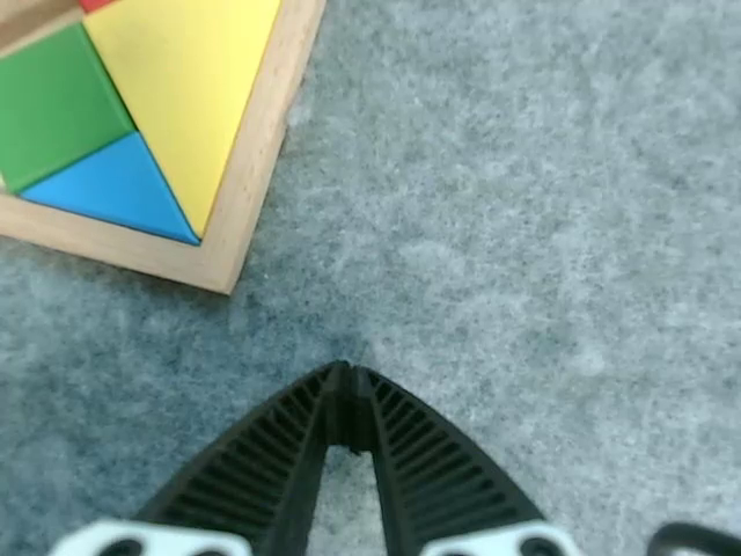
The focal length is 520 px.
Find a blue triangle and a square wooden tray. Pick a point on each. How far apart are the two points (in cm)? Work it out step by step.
Blue triangle: at (117, 185), depth ≈ 12.8 cm
Square wooden tray: at (212, 265), depth ≈ 12.7 cm
Difference in the image plane ≈ 3.0 cm
Depth difference = 12.8 - 12.7 = 0.1 cm
Straight-line distance = √(difference in the image plane² + depth difference²) = √(3.0² + 0.1²) = 3.0 cm
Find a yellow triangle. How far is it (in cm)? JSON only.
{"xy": [181, 58], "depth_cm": 13.3}
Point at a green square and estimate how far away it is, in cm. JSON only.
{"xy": [63, 110], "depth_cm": 13.0}
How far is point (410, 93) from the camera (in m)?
0.143
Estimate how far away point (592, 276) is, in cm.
13.6
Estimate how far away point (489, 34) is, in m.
0.146
